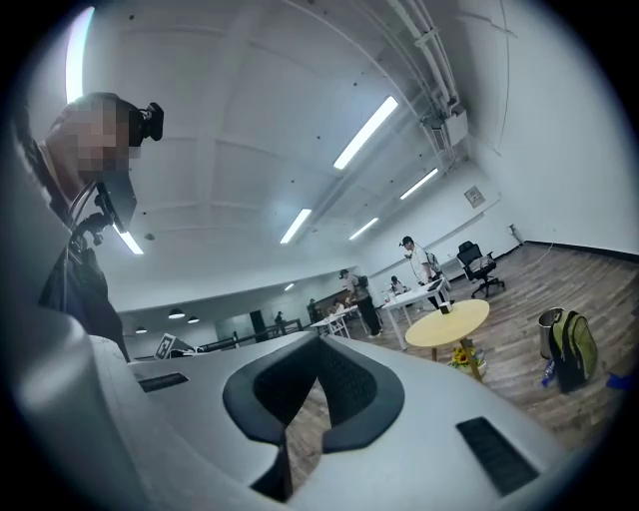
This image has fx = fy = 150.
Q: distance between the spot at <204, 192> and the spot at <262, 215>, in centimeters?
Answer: 181 cm
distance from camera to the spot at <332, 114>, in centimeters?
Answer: 235 cm
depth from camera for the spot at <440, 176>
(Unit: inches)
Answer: 175 in
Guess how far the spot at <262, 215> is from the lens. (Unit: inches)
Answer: 176 in
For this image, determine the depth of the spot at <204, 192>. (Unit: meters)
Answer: 2.97 m
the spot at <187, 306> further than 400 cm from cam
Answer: yes
